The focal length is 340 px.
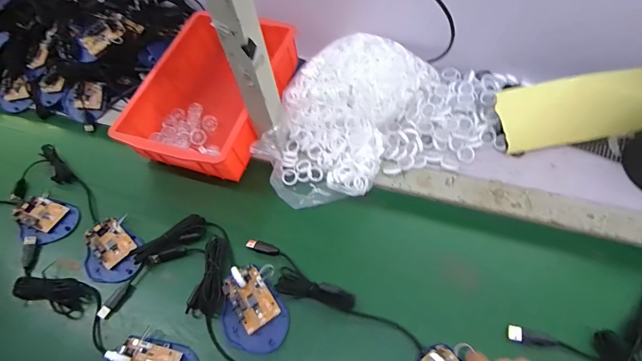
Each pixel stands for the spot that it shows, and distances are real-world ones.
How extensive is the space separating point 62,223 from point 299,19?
548mm

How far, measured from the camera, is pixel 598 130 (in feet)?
1.650

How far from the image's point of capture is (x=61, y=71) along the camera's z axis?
706 millimetres

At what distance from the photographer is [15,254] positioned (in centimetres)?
52.5

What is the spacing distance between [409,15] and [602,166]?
44.2cm

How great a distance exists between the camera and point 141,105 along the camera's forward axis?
56.9 centimetres

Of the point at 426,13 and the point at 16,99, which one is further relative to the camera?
the point at 16,99

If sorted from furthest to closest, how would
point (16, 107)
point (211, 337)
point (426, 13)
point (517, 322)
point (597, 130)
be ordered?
1. point (16, 107)
2. point (426, 13)
3. point (597, 130)
4. point (211, 337)
5. point (517, 322)

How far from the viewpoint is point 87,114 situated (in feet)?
2.267

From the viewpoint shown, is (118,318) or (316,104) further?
(316,104)

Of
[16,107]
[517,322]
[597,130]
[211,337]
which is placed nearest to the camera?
[517,322]

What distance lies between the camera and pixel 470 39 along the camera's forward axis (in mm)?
725

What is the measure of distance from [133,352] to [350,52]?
20.14 inches

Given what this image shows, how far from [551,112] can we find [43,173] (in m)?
0.853

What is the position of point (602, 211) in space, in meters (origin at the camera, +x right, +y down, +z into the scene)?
(0.384, 0.042, 0.456)

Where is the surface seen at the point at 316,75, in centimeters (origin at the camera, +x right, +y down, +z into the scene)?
(-0.7, -17.5, 56.2)

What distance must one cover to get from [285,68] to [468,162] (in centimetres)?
34.5

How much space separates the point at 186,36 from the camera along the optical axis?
2.023 ft

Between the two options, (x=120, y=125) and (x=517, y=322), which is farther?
(x=120, y=125)

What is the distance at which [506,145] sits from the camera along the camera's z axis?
52.4 centimetres

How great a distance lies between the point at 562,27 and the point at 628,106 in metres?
0.251

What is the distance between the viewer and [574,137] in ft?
1.679

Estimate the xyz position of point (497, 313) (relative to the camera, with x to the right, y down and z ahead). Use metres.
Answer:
(0.205, 0.154, 0.394)
